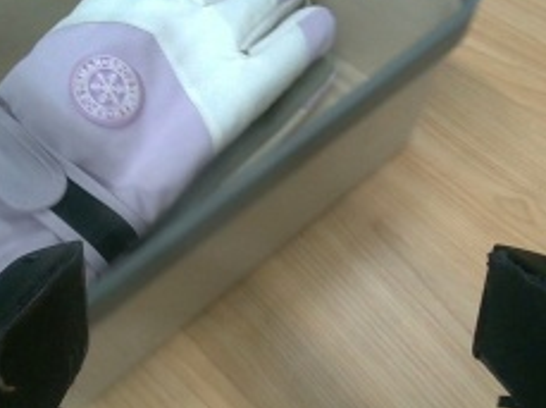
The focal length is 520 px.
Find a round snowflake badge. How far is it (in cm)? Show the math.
Position in the image: (106, 89)
Edge pixels: (72, 90), (141, 90)
Apparent span = 141 - 72 = 69 px
Physical span ≈ 2.8 cm
Depth = focal length * physical span / apparent span = 520 * 2.8 / 69 = 21.1 cm
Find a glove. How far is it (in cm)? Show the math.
Position in the image: (187, 41)
Edge pixels: (27, 58), (170, 202)
Apparent span = sqrt((170 - 27)^2 + (202 - 58)^2) = 203 px
Physical span ≈ 8.6 cm
Depth = focal length * physical span / apparent span = 520 * 8.6 / 203 = 22.0 cm
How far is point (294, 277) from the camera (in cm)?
24.6
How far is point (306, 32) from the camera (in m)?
0.240
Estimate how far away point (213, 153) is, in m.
0.222
